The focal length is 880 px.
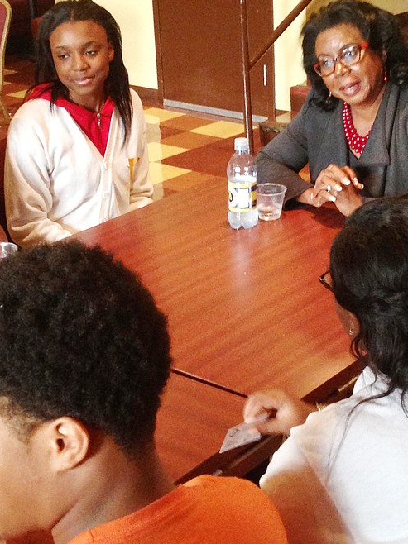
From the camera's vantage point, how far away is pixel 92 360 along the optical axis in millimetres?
903

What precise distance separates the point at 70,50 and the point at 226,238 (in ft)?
2.80

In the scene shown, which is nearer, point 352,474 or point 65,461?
point 65,461

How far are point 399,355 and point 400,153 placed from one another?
1.28 meters

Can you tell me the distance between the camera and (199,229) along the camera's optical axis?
2.28 meters

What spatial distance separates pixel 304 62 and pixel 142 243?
29.2 inches

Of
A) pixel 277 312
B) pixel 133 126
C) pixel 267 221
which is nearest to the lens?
pixel 277 312

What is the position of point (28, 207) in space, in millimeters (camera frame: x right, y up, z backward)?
(-508, 186, -2551)

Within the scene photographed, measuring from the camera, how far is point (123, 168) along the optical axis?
2810 millimetres

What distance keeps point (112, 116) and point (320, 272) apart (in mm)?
1050

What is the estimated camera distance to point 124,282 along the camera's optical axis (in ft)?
3.17

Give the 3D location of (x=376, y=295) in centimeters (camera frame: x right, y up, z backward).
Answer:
(23, -3, -117)

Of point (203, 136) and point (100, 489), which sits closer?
point (100, 489)

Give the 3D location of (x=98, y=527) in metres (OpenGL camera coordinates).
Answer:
(-0.10, -0.24, -0.84)

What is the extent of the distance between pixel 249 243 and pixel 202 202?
1.14ft

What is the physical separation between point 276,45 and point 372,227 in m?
4.49

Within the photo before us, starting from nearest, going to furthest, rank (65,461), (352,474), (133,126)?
(65,461)
(352,474)
(133,126)

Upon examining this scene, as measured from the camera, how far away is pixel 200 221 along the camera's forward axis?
2.33 meters

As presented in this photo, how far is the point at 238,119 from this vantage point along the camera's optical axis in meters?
6.01

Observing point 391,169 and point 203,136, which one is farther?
point 203,136

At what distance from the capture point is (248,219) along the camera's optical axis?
7.44 ft

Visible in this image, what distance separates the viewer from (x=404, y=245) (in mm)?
1179

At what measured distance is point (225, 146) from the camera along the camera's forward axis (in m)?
5.40
